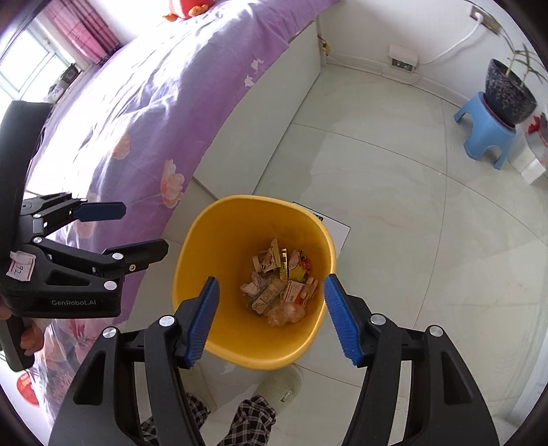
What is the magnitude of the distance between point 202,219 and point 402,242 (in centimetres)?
57.0

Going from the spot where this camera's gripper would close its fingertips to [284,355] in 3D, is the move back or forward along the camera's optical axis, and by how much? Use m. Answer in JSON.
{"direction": "forward", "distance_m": 0.089}

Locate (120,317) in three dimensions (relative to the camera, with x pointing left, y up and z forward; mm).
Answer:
(266, -159, 270)

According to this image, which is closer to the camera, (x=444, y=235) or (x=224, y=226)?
(x=224, y=226)

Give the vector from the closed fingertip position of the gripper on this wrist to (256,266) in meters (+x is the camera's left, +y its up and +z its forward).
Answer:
(0.039, -0.051, 0.326)

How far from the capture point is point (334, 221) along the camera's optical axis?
505 millimetres

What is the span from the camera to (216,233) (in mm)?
334

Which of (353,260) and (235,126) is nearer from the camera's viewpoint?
(235,126)

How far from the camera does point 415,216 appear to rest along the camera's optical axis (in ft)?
1.868

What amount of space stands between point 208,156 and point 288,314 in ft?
1.256

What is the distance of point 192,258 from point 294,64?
2.436 ft

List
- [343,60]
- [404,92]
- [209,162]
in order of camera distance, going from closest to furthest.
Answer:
[209,162] < [404,92] < [343,60]

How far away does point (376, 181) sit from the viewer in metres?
0.634

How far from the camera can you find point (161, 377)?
0.046 metres

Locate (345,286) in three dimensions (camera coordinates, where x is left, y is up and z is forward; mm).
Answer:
(-207, -175, 566)

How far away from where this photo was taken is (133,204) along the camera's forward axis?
26.4 cm

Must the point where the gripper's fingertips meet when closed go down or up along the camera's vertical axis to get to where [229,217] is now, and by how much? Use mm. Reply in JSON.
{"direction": "up", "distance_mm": 50}

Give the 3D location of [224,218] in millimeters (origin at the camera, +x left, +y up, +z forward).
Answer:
(76, 11, 322)

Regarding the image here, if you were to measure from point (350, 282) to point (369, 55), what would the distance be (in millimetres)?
1040

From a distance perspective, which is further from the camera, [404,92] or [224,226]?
[404,92]

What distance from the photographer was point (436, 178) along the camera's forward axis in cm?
58.2

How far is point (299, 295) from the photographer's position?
0.427 metres

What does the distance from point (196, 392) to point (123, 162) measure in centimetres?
72.4

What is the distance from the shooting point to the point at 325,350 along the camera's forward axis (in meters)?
0.521

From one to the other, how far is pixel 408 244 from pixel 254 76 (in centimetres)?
62.3

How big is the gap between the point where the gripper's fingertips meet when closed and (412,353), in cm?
9.0

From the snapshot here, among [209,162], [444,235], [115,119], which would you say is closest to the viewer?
[115,119]
